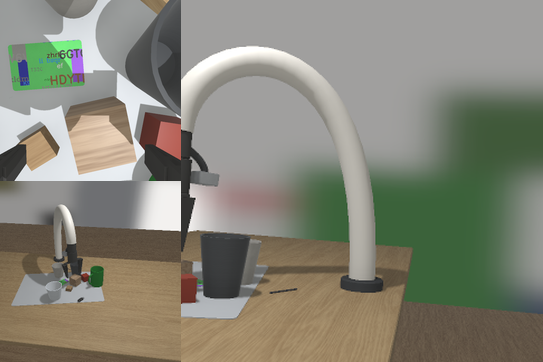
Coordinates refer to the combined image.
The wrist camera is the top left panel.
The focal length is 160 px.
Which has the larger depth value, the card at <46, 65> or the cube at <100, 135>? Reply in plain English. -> Of the two, the card at <46, 65> and the cube at <100, 135>, the farther is the card.
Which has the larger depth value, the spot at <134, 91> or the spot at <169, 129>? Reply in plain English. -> Of the two, the spot at <134, 91> and the spot at <169, 129>, the farther is the spot at <134, 91>.
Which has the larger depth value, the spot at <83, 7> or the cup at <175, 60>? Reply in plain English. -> Of the two, the spot at <83, 7> and the cup at <175, 60>, the farther is the cup at <175, 60>.
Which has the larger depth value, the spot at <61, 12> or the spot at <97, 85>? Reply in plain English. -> Of the two, the spot at <61, 12> and the spot at <97, 85>, the farther is the spot at <97, 85>.
